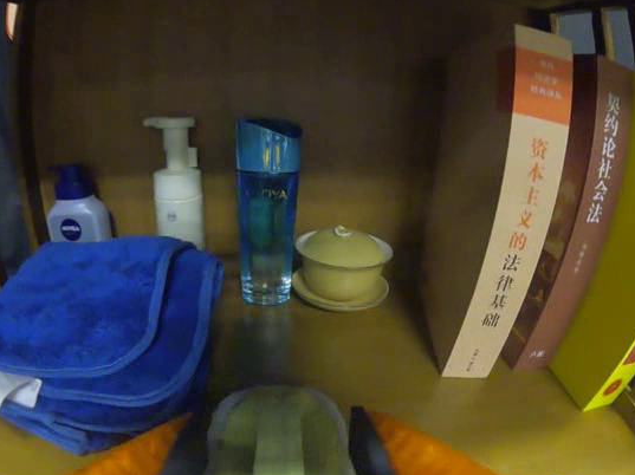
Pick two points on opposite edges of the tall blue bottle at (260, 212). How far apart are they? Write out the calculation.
Physical span ≈ 5.0 cm
Endpoints: (238, 212), (296, 213)
Span in pixels = √((296 − 238)² + (213 − 212)²) = 58 px
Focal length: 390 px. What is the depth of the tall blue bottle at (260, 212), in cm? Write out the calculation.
Distance = focal length × physical span ÷ span in pixels = 390 × 5.0 ÷ 58 = 33.6 cm
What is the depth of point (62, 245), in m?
0.300
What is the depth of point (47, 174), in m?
0.370
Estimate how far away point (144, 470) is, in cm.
9.7
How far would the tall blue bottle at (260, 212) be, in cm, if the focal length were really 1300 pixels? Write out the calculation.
Distance = focal length × physical span ÷ span in pixels = 1300 × 5.0 ÷ 58 = 112.1 cm
